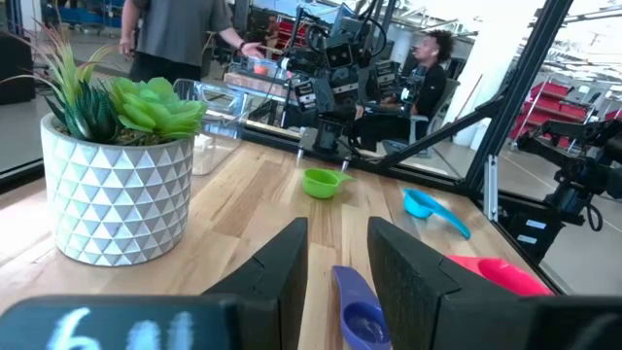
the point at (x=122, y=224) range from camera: 285 mm
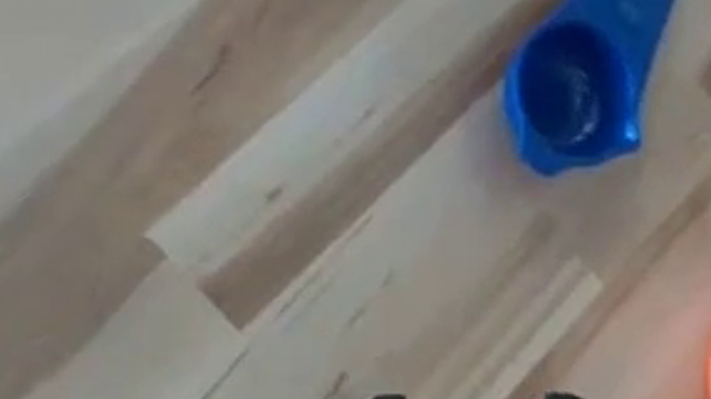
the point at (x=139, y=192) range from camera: 261 mm
